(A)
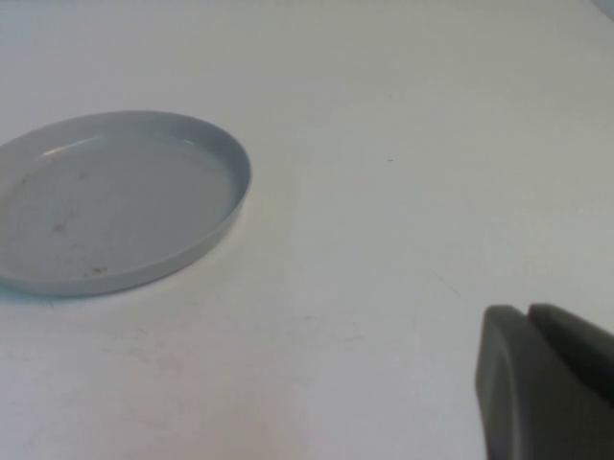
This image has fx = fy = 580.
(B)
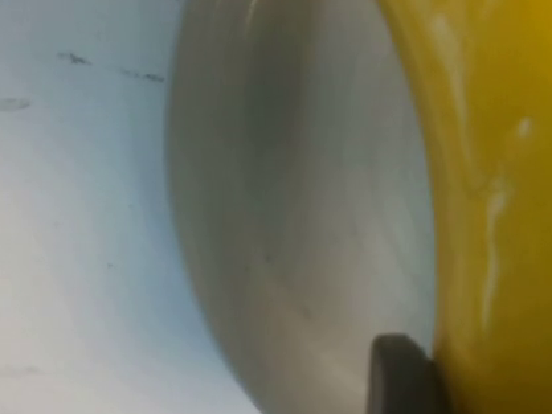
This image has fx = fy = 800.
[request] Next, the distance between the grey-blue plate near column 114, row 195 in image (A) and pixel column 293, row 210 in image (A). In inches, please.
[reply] 5.1
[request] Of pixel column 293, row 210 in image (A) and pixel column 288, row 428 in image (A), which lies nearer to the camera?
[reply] pixel column 288, row 428 in image (A)
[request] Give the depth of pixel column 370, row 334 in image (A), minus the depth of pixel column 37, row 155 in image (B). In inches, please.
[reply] 5.7
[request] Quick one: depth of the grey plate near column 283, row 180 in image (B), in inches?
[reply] 7.0
